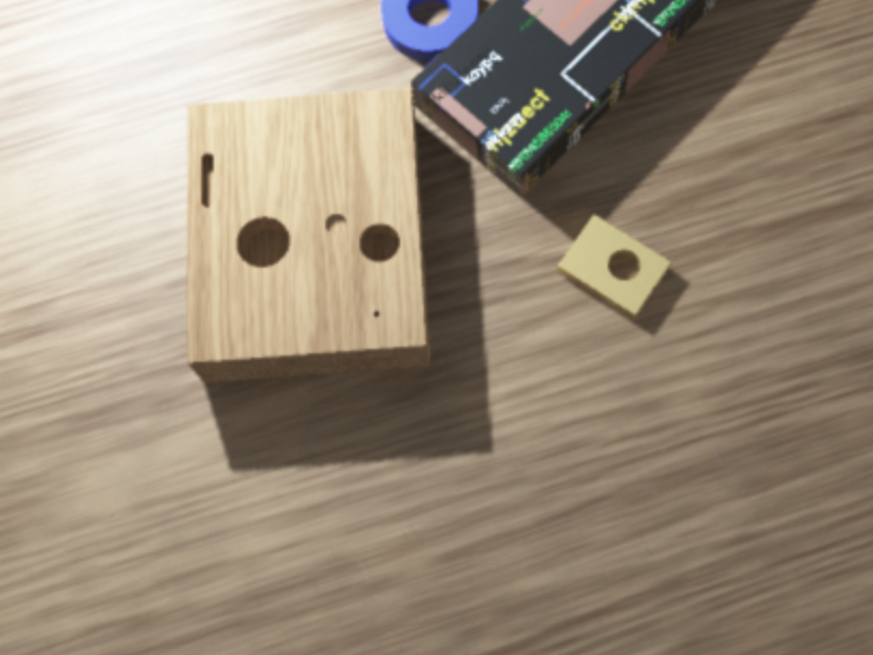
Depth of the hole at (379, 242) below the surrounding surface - 18 millimeters
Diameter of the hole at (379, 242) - 27 millimeters
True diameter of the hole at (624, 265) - 22 millimeters
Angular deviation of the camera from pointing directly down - 17 degrees
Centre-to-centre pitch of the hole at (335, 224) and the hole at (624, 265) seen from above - 192 millimeters
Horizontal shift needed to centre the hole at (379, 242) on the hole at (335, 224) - 32 millimeters
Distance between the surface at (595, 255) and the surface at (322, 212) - 186 millimeters
